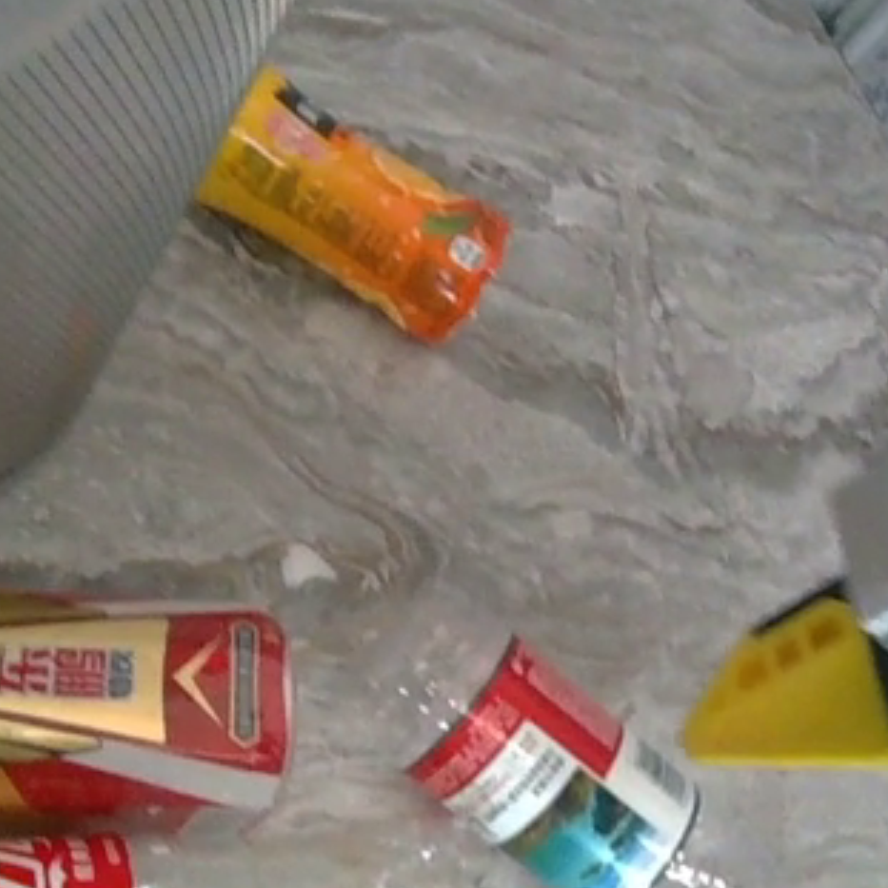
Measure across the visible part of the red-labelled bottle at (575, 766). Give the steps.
Physical span: about 6.0 cm
Edges: (504, 853), (615, 719)
Span in the image = sqrt((615 - 504)^2 + (853 - 719)^2) = 174 px
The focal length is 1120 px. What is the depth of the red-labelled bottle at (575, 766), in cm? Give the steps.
Distance from the camera = focal length * physical span / span in the image = 1120 * 6.0 / 174 = 38.6 cm
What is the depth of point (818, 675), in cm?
29.6
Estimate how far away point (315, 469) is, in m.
0.456
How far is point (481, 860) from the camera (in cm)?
41.7
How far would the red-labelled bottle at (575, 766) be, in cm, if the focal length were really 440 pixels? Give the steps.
Distance from the camera = focal length * physical span / span in the image = 440 * 6.0 / 174 = 15.2 cm
